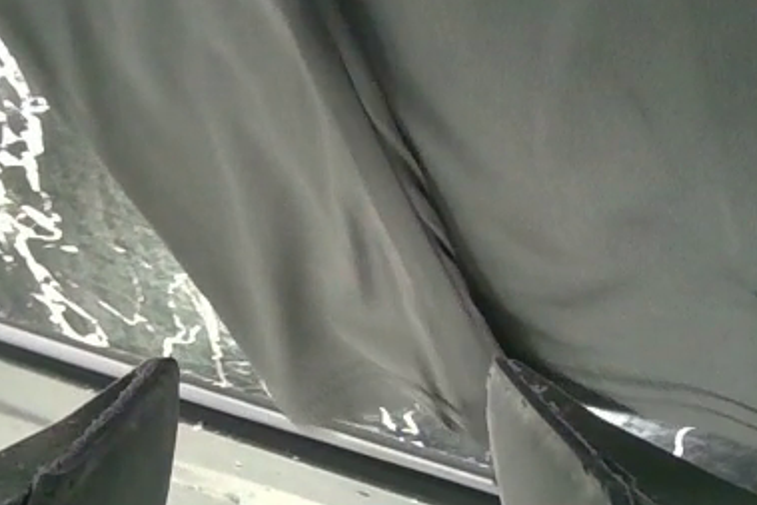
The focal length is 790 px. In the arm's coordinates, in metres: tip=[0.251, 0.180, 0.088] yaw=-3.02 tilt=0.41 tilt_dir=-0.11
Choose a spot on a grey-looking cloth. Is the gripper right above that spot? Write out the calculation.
Grey-looking cloth: at (462, 74)
Going straight down, the gripper lands at: (454, 144)
Error right in the image ≈ 0.000 m
Error up in the image ≈ 0.020 m
Image right, in the arm's axes = (cos(yaw), sin(yaw)) = (cos(-3.02), sin(-3.02)) = (-0.993, -0.121)
Image up, in the arm's axes = (-sin(yaw), cos(yaw)) = (0.121, -0.993)
Move = error right × image right + error up × image up = 0.000 × (-0.993, -0.121) + 0.020 × (0.121, -0.993) = (0.002, -0.020) m
Goal = tip + move = (0.251, 0.180) + (0.002, -0.020) = (0.253, 0.160) m
Length of the move = √(0.002² + (-0.020)²) = 0.02010 m
Lined up (within 0.02 m)? 0.02010 ≥ 0.02, so no
